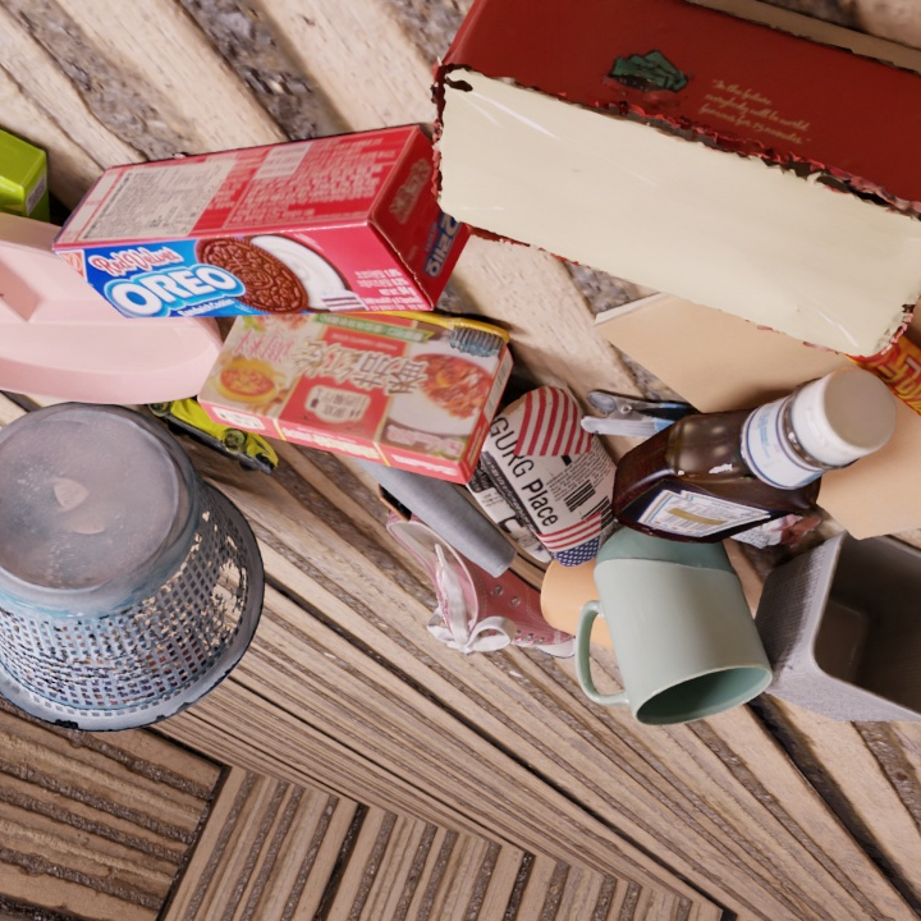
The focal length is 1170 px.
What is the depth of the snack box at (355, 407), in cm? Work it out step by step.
Edges: (224, 342), (498, 407)
True size ≈ 14.9 cm
Size in pixels = √((498 - 224)² + (407 - 342)²) = 282 px
Distance = focal length · true size / size in pixels = 1170 · 14.9 / 282 = 61.8 cm
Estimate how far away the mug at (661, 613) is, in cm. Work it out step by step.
Edges: (673, 540), (673, 725)
True size ≈ 11.0 cm
Size in pixels = 725 - 540 = 185 px
Distance = focal length · true size / size in pixels = 1170 · 11.0 / 185 = 69.6 cm
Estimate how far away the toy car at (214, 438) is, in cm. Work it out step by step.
Edges: (149, 404), (275, 469)
True size ≈ 9.7 cm
Size in pixels = √((275 - 149)² + (469 - 404)²) = 142 px
Distance = focal length · true size / size in pixels = 1170 · 9.7 / 142 = 79.9 cm
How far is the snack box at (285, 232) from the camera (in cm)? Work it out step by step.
Edges: (71, 266), (451, 216)
True size ≈ 17.4 cm
Size in pixels = √((451 - 71)² + (266 - 216)²) = 383 px
Distance = focal length · true size / size in pixels = 1170 · 17.4 / 383 = 53.2 cm
